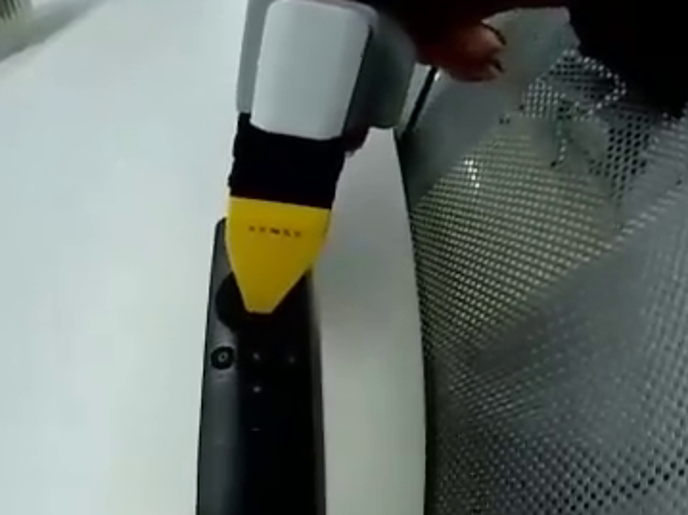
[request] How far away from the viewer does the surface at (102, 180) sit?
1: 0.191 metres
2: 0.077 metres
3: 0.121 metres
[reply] 1
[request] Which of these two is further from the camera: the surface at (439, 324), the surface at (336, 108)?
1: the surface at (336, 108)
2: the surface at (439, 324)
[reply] 2
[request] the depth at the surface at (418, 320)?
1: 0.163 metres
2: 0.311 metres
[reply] 1
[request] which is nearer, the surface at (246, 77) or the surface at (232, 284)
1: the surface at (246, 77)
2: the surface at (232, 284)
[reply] 1
